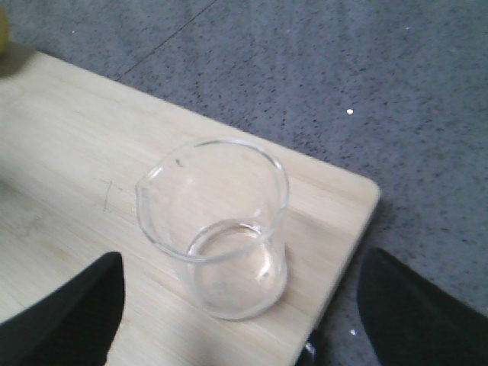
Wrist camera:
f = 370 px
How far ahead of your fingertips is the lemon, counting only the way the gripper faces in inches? 7.9
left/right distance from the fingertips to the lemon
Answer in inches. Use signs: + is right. -6.9
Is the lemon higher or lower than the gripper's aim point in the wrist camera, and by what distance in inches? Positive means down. -2.9
